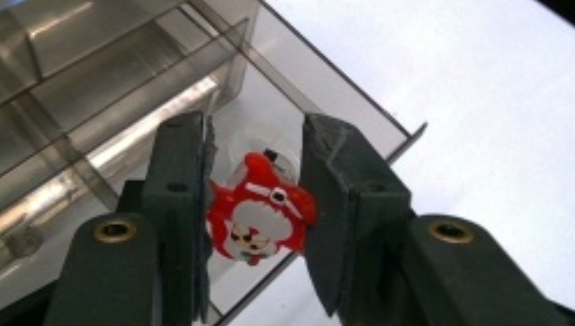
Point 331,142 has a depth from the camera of 9.9 cm.
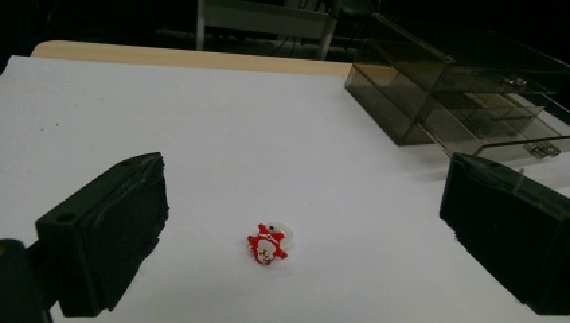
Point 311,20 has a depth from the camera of 173.1 cm.
